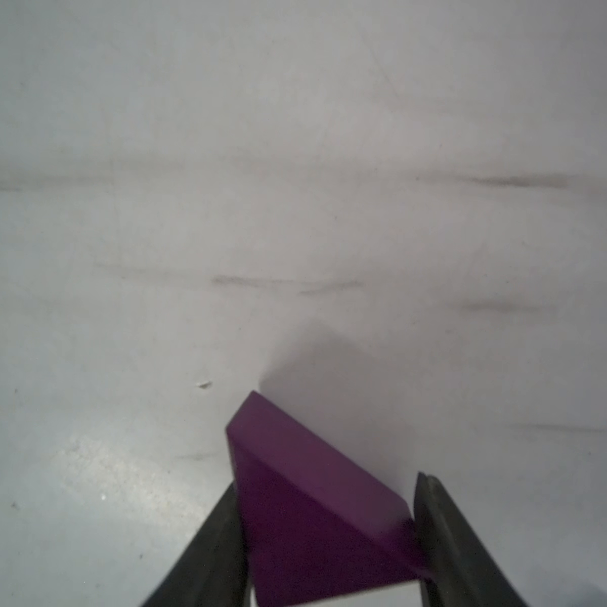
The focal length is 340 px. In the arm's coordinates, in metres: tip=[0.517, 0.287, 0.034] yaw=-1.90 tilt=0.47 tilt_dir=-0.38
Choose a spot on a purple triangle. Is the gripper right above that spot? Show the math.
Purple triangle: pixel (308, 505)
Where the gripper would land: (342, 497)
Gap right in the picture ~ -0.008 m
Gap up in the picture ~ 0.009 m, after correcting for the viewing angle (in raw pixels, the point is below the landing spot)
Picture right, in the arm's axes = (cos(yaw), sin(yaw)) = (cos(-1.90), sin(-1.90)) = (-0.323, -0.946)
Picture up, in the arm's axes = (-sin(yaw), cos(yaw)) = (0.946, -0.323)
Move = gap right * picture right + gap up * picture up = -0.008 * (-0.323, -0.946) + 0.009 * (0.946, -0.323) = (0.011, 0.005) m
New position = tip + move = (0.517, 0.287) + (0.011, 0.005) = (0.528, 0.292) m
Distance to move = sqrt(0.011**2 + 0.005**2) = 0.012 m
Lined up (within 0.02 m)? 0.012 < 0.02, so yes
